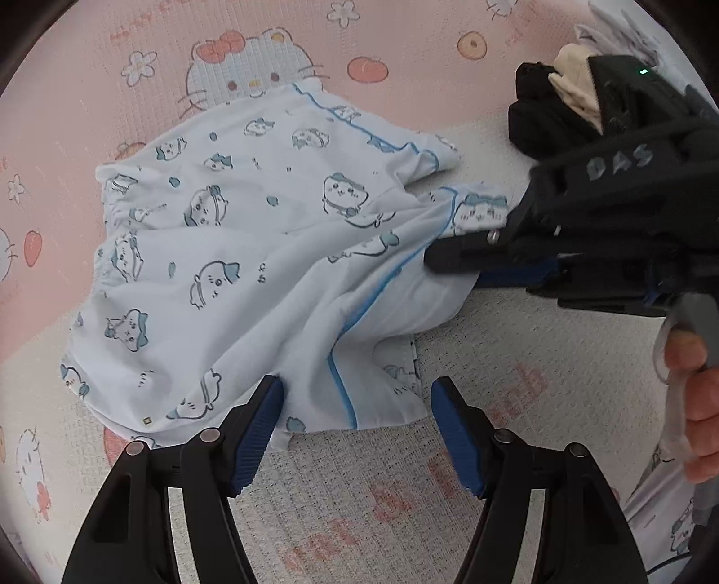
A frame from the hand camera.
| the shorts at column 252, row 270 depth value | 0.145 m |
| point column 221, row 391 depth value | 0.119 m |
| point column 506, row 392 depth value | 0.129 m |
| point column 163, row 359 depth value | 0.135 m |
| the pink-and-cream blanket at column 517, row 404 depth value | 0.125 m |
